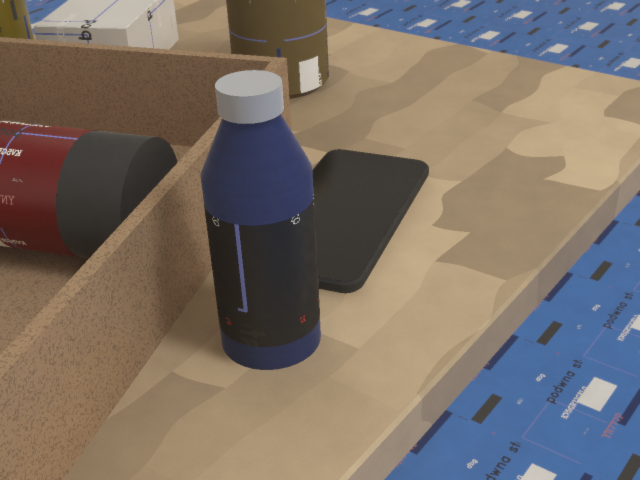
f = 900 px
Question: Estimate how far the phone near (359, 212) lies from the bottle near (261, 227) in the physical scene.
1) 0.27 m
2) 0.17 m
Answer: 2) 0.17 m

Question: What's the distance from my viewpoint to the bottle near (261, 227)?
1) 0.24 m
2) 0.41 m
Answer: 2) 0.41 m

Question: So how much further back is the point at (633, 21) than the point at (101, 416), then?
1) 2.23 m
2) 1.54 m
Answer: 1) 2.23 m

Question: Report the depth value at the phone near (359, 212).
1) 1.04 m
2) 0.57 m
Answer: 2) 0.57 m

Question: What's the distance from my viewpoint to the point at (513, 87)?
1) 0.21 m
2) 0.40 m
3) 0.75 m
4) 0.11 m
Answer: 3) 0.75 m

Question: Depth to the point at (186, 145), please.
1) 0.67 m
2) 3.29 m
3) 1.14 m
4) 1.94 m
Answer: 1) 0.67 m

